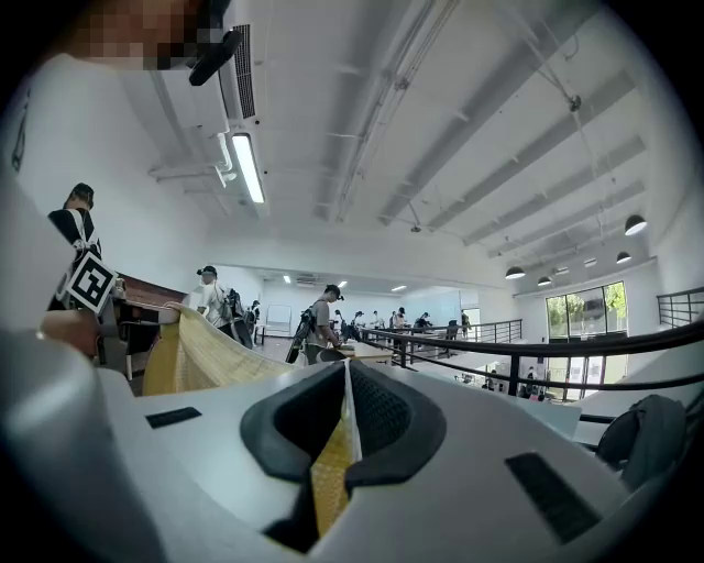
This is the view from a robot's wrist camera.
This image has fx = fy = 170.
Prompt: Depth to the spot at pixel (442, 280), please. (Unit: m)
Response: 4.31 m

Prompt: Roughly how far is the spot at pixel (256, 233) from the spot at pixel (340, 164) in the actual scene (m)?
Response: 2.29 m

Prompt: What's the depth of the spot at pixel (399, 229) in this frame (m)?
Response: 4.16 m

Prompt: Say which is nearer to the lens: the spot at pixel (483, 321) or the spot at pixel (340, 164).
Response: the spot at pixel (340, 164)

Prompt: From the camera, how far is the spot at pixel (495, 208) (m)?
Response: 3.15 m

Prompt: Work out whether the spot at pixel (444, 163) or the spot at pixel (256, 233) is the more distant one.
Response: the spot at pixel (256, 233)

